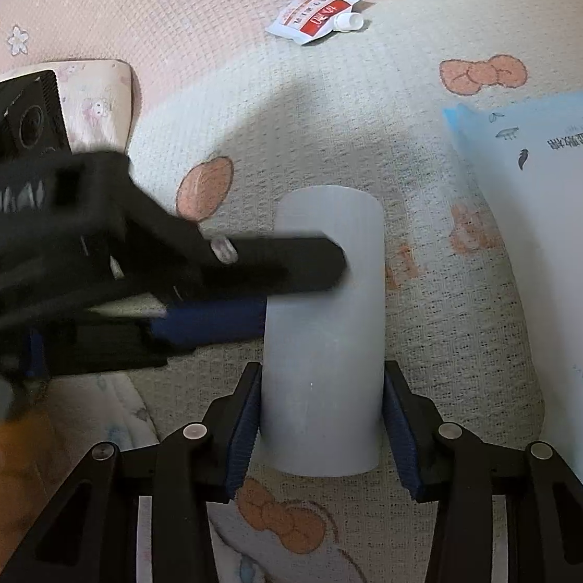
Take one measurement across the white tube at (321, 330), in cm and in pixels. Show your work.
True size ≈ 4.0 cm
Edge pixels: (265, 329), (384, 333)
Size in pixels = sqrt((384 - 265)^2 + (333 - 329)^2) = 119 px
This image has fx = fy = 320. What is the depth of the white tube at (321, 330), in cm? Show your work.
Depth = focal length * true size / size in pixels = 320 * 4.0 / 119 = 10.8 cm
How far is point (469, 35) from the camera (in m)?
0.155
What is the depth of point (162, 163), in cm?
26.5
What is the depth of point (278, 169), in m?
0.190
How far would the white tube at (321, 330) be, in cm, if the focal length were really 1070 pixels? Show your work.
Depth = focal length * true size / size in pixels = 1070 * 4.0 / 119 = 36.0 cm
